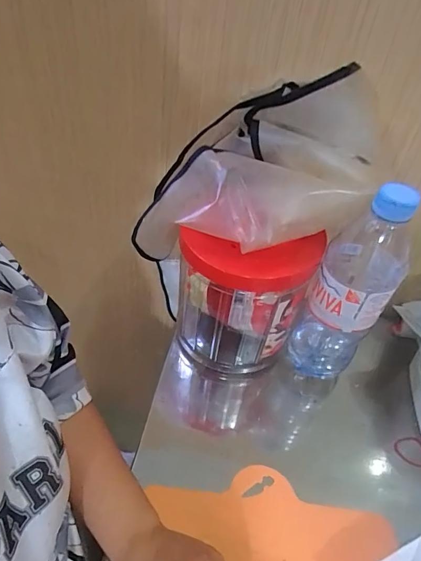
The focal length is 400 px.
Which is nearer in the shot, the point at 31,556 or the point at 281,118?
the point at 31,556

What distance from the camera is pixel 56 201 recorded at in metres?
0.554

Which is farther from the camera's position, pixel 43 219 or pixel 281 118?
pixel 43 219

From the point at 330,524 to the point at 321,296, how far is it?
0.213 m

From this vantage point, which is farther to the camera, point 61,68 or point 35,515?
point 61,68

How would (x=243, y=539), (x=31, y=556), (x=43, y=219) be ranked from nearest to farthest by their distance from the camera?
(x=31, y=556)
(x=243, y=539)
(x=43, y=219)

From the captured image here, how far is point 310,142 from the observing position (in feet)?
1.263

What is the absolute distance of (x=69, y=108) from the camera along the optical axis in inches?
18.85

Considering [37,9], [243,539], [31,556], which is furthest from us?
[37,9]

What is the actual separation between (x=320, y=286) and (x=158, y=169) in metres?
0.243

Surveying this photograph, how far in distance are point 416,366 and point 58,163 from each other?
50.5 centimetres

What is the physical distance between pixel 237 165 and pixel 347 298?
0.155m

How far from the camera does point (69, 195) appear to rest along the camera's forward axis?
542 mm

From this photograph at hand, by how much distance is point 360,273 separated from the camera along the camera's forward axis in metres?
0.431

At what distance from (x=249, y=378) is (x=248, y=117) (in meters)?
0.286

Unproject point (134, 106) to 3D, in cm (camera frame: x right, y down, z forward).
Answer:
(-8.8, -19.2, 46.6)

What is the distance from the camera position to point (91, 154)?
504mm

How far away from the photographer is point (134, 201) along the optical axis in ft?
1.730

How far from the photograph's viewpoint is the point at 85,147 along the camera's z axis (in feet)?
1.642

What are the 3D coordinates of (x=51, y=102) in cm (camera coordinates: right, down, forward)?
(-18.9, -20.6, 47.6)

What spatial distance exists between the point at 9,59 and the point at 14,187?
16.2cm

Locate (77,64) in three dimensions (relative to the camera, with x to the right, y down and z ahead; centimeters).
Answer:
(-14.7, -23.2, 45.0)

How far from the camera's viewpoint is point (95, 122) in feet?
1.590
